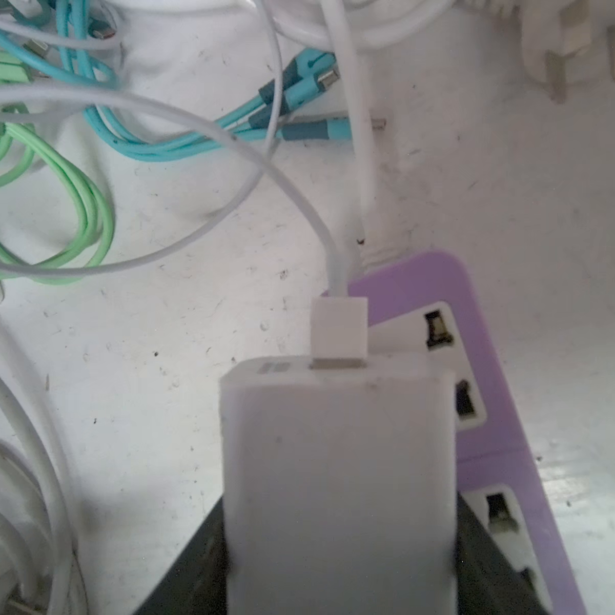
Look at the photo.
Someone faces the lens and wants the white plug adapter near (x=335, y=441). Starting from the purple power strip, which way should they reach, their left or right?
right
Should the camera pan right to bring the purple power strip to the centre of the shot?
yes
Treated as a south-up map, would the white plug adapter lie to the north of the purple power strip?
yes
